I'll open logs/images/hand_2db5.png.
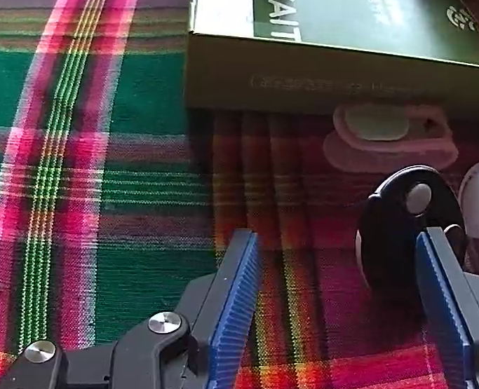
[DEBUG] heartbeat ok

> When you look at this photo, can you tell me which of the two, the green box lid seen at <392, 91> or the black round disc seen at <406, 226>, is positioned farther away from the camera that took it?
The green box lid
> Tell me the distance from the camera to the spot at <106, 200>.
0.137 m
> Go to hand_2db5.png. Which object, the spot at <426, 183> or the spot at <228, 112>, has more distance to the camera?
The spot at <228, 112>
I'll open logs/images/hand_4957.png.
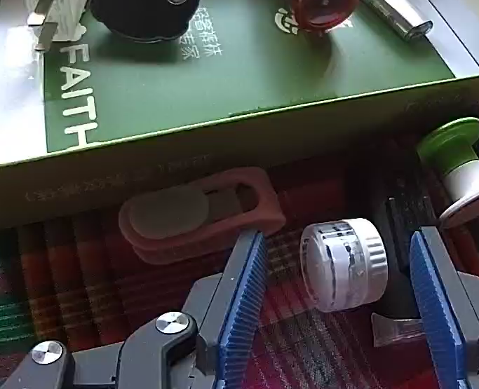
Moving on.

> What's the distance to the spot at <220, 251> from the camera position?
0.140 m
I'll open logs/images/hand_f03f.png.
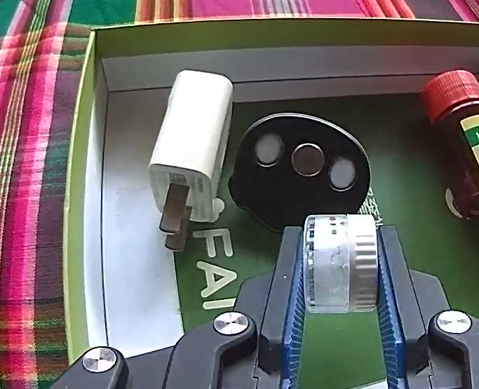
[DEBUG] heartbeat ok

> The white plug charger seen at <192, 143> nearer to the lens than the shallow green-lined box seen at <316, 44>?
Yes
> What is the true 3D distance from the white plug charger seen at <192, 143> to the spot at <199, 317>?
0.055 m
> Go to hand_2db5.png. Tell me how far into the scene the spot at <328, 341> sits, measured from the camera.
0.124 m
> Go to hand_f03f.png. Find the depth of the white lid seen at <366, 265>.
0.102 m
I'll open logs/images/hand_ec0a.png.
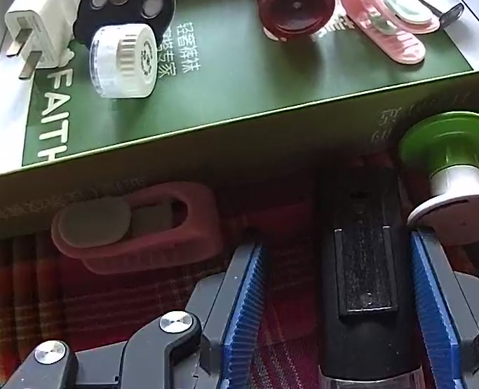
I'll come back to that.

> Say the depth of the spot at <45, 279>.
0.135 m
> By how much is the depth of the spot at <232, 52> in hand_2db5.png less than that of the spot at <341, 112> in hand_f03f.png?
0.055 m
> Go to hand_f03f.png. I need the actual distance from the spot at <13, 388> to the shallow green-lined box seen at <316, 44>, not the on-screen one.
0.177 m
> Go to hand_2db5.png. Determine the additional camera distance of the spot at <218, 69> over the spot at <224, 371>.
0.053 m
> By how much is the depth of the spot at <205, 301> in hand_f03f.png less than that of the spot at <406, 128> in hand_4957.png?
0.025 m
